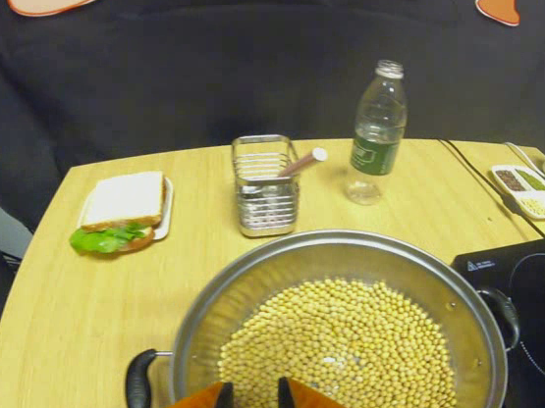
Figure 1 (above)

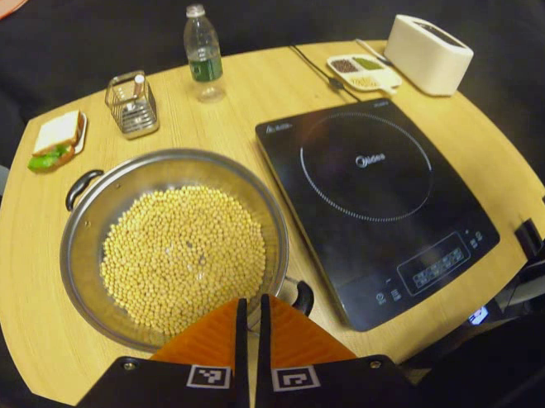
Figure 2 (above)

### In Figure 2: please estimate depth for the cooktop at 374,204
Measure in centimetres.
The depth is 27.3 cm.

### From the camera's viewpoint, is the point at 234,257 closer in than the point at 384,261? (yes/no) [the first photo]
no

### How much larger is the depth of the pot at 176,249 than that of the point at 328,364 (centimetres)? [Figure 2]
Depth difference is 19.2 cm.

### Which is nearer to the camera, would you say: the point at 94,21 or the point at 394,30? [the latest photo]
The point at 94,21 is closer to the camera.

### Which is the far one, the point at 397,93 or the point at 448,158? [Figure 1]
Probably the point at 448,158.

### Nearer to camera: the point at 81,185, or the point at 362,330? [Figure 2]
Pretty sure it's the point at 362,330.

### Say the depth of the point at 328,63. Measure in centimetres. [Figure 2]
Maybe 47.6 cm.

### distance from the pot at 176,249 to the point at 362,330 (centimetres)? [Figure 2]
I get 21.0 cm.

